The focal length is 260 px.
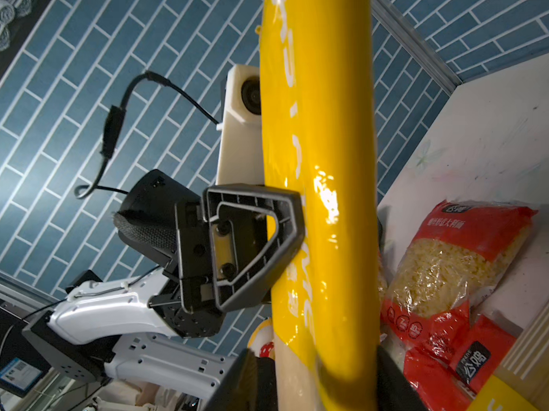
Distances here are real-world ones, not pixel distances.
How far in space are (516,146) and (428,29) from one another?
39.2 centimetres

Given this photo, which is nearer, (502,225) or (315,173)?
(315,173)

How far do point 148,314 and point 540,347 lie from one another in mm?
366

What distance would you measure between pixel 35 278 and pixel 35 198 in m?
0.179

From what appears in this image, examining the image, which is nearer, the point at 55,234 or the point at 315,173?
the point at 315,173

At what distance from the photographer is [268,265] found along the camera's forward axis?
0.117m

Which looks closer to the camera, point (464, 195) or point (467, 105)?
point (464, 195)

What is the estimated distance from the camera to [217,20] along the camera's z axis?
2.079 ft

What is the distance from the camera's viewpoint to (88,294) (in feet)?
1.117

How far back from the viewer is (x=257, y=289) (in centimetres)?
13.1

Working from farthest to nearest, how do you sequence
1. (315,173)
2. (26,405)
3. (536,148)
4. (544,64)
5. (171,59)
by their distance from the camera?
1. (26,405)
2. (171,59)
3. (544,64)
4. (536,148)
5. (315,173)

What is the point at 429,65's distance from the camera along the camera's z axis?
0.663 metres

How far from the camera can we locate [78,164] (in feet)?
2.165

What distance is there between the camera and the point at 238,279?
138 millimetres

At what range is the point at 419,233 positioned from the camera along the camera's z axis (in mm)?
399

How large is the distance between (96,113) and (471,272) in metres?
0.762

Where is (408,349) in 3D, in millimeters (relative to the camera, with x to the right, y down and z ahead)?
(177, 177, 328)

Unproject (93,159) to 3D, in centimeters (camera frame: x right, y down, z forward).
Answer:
(-40.1, -9.6, 66.0)

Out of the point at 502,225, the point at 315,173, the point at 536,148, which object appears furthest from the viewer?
the point at 536,148

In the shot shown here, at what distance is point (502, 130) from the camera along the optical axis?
424mm

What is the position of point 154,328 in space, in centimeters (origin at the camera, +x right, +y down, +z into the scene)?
(-12.2, 12.2, 29.7)

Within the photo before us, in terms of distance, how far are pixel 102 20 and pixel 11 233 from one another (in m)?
0.483

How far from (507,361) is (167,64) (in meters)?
0.751
